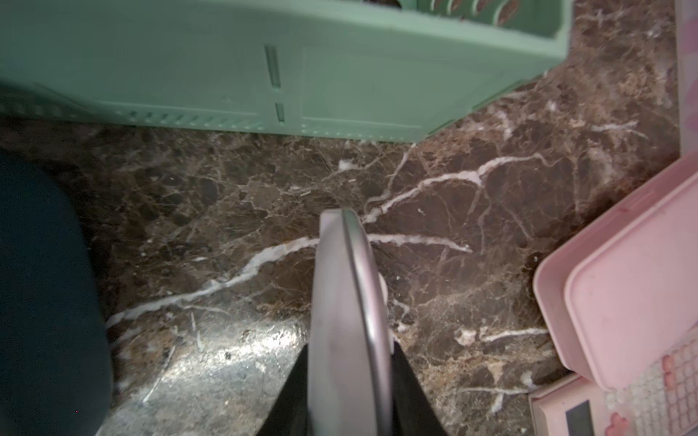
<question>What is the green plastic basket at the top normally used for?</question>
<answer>Holding and organising small items</answer>
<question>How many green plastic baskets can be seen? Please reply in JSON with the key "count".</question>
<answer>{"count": 1}</answer>
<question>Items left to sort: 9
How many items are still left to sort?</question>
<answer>There are 9 items left to sort.</answer>
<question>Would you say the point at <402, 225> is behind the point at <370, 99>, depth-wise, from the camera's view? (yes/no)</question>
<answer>yes</answer>
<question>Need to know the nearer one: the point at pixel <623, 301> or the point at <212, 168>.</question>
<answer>The nearer one is the point at <212, 168>.</answer>
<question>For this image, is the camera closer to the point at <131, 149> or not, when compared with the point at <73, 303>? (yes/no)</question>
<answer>no</answer>
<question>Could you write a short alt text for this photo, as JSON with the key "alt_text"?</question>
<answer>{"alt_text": "A view down onto a brown marble-patterned surface with white veins, with plastic containers and a pink device with buttons around the edges"}</answer>
